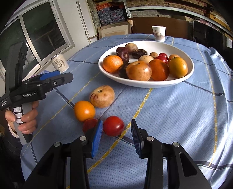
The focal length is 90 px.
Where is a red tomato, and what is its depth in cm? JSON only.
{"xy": [113, 125], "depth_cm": 11.4}
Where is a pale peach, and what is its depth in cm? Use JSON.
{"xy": [102, 96], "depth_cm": 14.8}
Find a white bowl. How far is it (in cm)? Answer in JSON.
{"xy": [189, 75], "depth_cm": 12.5}
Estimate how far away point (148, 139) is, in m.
0.079
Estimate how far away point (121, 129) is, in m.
0.118
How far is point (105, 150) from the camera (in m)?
0.117
